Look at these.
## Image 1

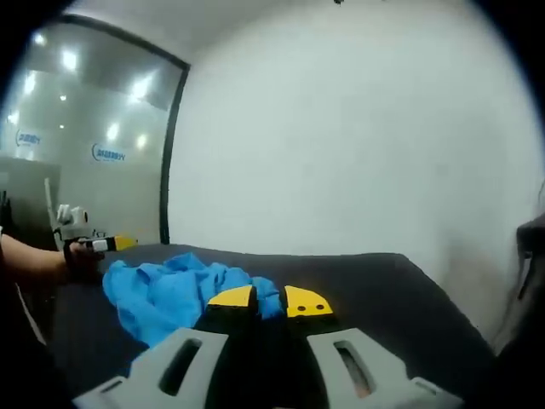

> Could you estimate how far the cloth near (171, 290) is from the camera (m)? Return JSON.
{"result_m": 0.144}
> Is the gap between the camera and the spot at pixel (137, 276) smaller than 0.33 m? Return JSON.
{"result": true}
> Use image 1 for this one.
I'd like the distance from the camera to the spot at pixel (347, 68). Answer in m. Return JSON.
{"result_m": 0.564}
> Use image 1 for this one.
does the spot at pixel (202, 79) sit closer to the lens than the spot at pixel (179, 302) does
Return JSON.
{"result": false}
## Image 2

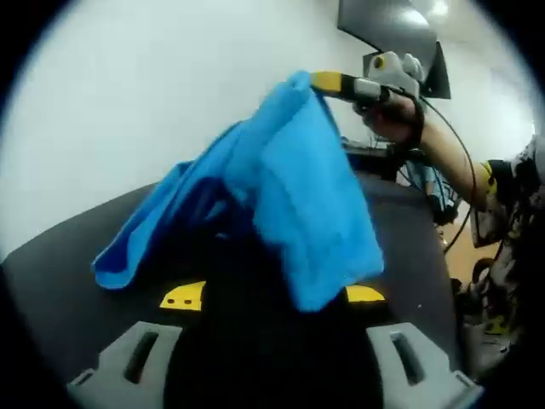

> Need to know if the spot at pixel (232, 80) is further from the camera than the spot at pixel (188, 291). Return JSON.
{"result": true}
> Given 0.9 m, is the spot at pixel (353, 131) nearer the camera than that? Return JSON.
{"result": false}
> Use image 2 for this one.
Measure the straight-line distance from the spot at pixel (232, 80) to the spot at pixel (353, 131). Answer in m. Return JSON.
{"result_m": 1.747}
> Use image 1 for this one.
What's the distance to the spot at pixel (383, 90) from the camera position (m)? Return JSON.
{"result_m": 0.497}
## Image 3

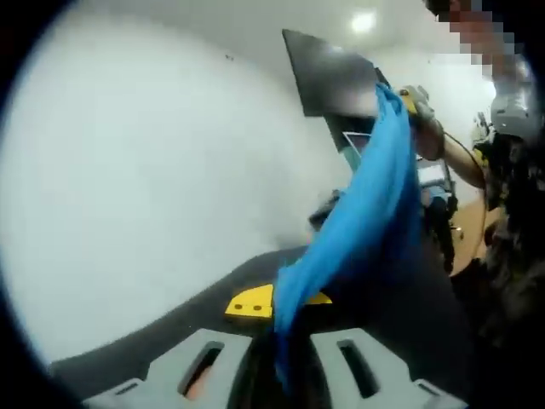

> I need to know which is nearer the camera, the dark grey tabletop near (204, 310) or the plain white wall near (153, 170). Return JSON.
{"result": "dark grey tabletop"}
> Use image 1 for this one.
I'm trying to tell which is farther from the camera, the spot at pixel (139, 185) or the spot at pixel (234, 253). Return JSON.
{"result": "spot at pixel (139, 185)"}
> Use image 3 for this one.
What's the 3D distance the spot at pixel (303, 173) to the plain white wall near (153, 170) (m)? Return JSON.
{"result_m": 1.220}
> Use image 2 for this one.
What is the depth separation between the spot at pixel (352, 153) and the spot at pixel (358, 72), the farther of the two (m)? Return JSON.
{"result_m": 0.542}
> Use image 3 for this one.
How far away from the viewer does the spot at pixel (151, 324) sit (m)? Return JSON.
{"result_m": 0.351}
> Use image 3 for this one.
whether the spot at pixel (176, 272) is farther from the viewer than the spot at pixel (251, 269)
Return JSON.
{"result": false}
